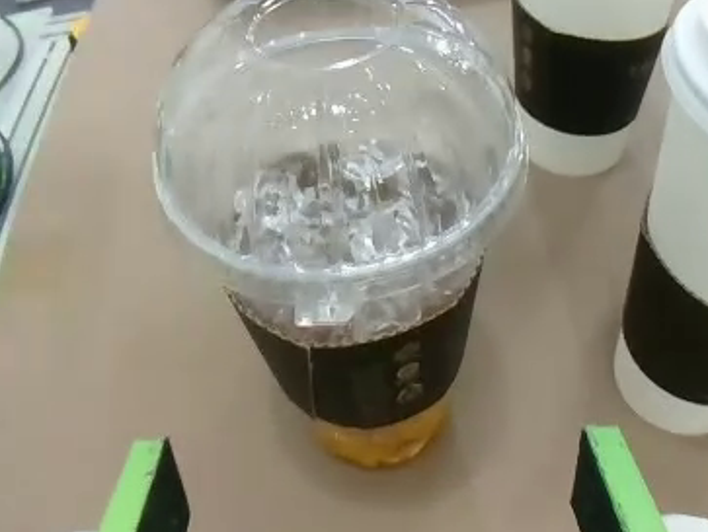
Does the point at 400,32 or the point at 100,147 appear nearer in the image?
the point at 400,32

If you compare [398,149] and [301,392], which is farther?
[301,392]

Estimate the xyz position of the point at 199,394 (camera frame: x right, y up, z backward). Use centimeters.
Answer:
(-6.6, -5.4, -29.3)

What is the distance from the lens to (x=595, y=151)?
0.34m

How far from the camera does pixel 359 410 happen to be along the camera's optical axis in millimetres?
207

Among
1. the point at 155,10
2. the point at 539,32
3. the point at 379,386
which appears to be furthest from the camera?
the point at 155,10

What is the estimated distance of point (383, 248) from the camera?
14.2cm

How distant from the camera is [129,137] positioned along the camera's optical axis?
405 millimetres

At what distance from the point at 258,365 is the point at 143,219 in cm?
11.4

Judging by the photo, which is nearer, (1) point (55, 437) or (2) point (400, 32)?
(2) point (400, 32)

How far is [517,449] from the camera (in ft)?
0.87

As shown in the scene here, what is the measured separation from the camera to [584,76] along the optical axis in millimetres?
301

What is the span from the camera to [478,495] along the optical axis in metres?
0.26

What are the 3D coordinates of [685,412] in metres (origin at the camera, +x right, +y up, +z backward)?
(0.124, -0.057, -0.244)

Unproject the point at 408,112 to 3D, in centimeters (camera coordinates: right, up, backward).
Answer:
(1.1, 3.2, -14.5)

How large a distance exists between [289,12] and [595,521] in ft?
0.40

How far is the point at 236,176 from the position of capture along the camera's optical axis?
0.14 m

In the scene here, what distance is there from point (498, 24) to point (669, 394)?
29.8 centimetres

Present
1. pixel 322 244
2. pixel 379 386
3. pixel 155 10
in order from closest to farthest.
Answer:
pixel 322 244 → pixel 379 386 → pixel 155 10

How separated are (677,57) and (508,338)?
161 mm

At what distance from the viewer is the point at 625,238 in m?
0.33

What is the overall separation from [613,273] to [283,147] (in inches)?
8.60

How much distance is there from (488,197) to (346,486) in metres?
0.15
